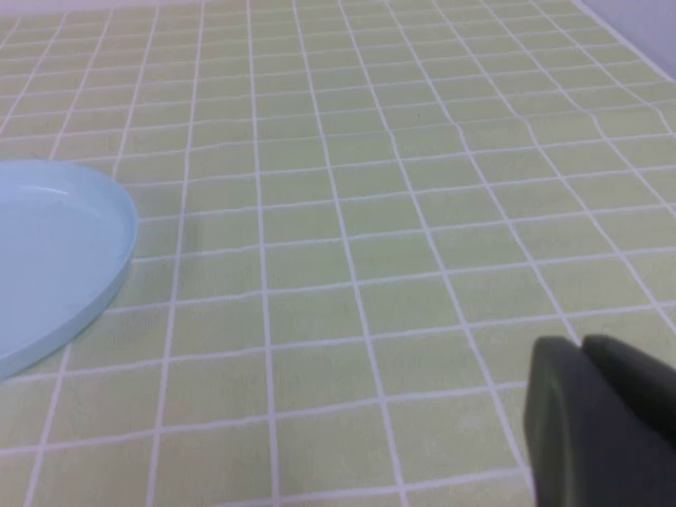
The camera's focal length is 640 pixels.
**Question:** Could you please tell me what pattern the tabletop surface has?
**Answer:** A grid of pale lines

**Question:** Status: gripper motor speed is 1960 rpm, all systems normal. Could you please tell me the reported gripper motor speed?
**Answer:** 1960 rpm

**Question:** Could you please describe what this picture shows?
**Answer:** A light blue, round, plate-like object sits at the left edge of a greenish surface marked with a grid of pale lines, with a dark, blurry gripper part in the lower right corner.

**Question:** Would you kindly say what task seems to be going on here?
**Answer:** No clear task can be made out, as the gripper isn't holding anything visible.

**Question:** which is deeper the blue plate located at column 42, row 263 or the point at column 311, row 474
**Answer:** The blue plate located at column 42, row 263 is more distant.

